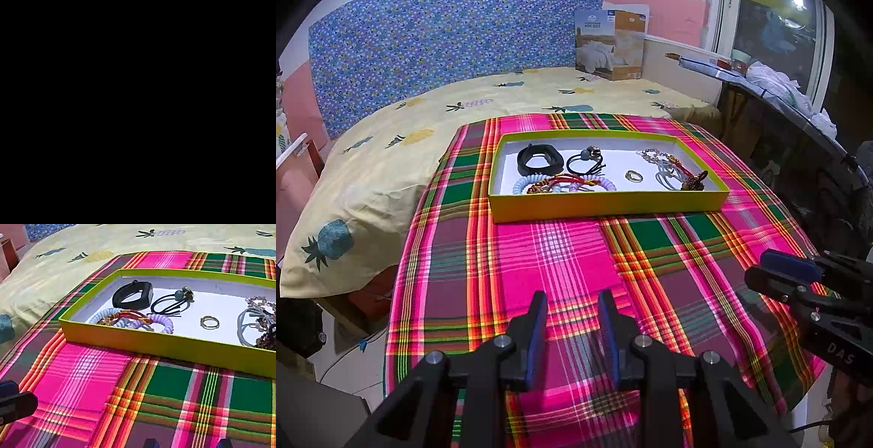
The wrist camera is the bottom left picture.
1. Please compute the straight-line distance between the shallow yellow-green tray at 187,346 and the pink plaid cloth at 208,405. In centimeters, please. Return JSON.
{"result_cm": 5.8}
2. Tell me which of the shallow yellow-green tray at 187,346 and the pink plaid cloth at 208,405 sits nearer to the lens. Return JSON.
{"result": "pink plaid cloth"}
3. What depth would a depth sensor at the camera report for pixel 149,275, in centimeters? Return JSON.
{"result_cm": 37.5}
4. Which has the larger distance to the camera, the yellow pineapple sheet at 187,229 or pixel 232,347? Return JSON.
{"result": "yellow pineapple sheet at 187,229"}
